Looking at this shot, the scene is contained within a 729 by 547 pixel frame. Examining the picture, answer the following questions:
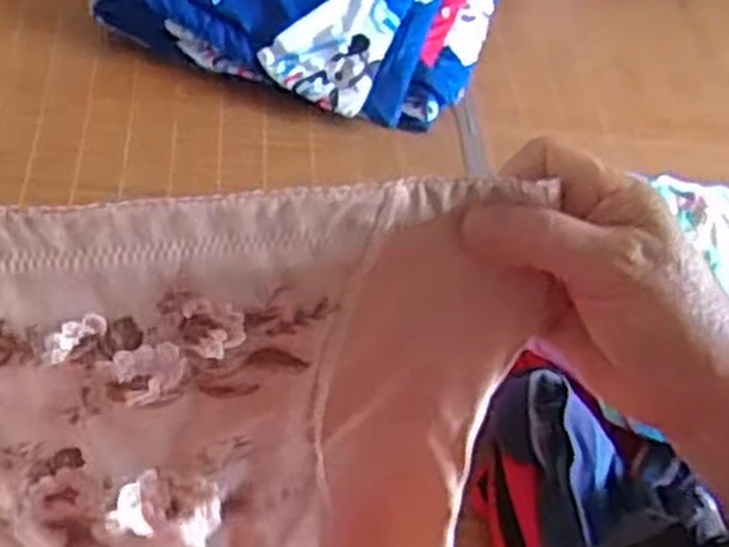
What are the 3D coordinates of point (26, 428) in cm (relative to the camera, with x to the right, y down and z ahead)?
(-13.3, 6.1, 35.6)

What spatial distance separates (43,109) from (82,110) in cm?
5.4

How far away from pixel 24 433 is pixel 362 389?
0.137 metres

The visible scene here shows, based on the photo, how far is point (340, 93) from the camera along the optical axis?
1.332m

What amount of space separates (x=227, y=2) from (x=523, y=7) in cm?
60.6

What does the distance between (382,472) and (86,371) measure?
6.32 inches

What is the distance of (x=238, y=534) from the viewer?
1.500ft

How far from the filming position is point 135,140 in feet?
4.109

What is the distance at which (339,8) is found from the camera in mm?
1362

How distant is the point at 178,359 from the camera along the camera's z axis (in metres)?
0.357

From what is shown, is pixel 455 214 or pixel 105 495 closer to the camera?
pixel 455 214

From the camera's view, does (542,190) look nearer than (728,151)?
Yes

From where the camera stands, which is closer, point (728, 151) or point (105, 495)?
point (105, 495)

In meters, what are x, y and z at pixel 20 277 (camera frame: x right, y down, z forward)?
(-0.119, 0.001, 0.315)

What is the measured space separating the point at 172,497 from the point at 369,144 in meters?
0.956

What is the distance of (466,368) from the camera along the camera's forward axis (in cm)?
39.2

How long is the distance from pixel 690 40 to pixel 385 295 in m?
1.555

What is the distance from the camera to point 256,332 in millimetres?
364

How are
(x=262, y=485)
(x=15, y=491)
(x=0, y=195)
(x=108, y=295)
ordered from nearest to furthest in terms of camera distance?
(x=108, y=295) → (x=15, y=491) → (x=262, y=485) → (x=0, y=195)

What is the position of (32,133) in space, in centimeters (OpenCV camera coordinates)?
(-44.9, -19.1, 123.3)

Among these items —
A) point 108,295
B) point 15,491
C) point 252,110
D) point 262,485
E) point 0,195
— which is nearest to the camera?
point 108,295

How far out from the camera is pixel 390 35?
1.350m

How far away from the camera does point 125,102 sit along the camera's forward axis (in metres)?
1.311
